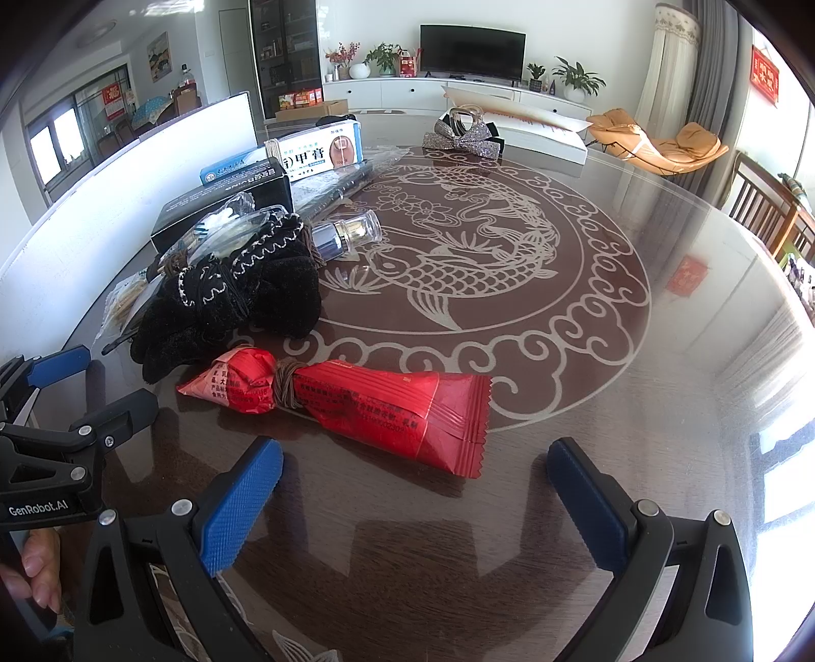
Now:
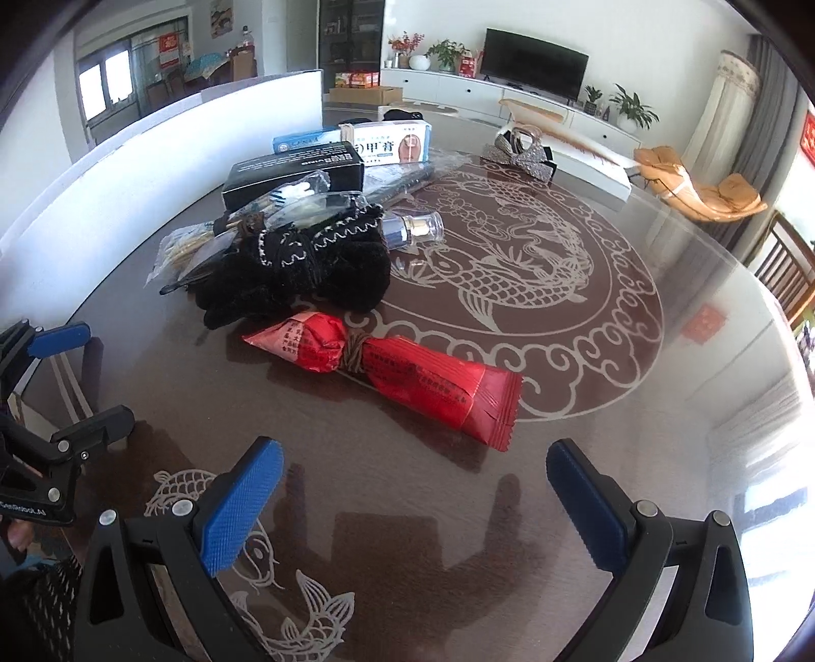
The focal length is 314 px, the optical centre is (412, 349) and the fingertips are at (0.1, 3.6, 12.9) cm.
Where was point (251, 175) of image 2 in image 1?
[178, 213]
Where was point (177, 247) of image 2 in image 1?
[116, 302]
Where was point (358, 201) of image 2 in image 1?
[277, 216]
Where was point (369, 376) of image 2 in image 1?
[309, 409]
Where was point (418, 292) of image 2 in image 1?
[362, 302]
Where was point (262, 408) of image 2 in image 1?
[213, 460]
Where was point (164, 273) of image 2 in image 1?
[107, 331]
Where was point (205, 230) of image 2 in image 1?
[139, 279]
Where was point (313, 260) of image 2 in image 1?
[234, 291]
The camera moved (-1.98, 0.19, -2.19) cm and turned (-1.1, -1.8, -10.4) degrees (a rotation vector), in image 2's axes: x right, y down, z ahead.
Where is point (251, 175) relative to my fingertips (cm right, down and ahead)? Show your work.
In image 1: (178, 213)
Lens distortion: too large to triangulate
Depth by eye ≈ 17.8 cm
Right of the camera ≈ -11.5 cm
Down from the camera ≈ -12.4 cm
Offset = (right, down, depth) - fingertips = (-11.5, -12.4, 17.8) - (0.1, 3.6, 12.9) = (-11.6, -16.0, 4.9) cm
Would the fingertips close on that exact spot? no
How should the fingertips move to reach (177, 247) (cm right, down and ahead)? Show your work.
In image 1: (116, 302)
Lens distortion: too large to triangulate
Depth by eye ≈ 15.9 cm
Right of the camera ≈ -15.8 cm
Down from the camera ≈ -6.9 cm
Offset = (right, down, depth) - fingertips = (-15.8, -6.9, 15.9) - (0.1, 3.6, 12.9) = (-15.9, -10.5, 3.0) cm
Would the fingertips close on that exact spot? no
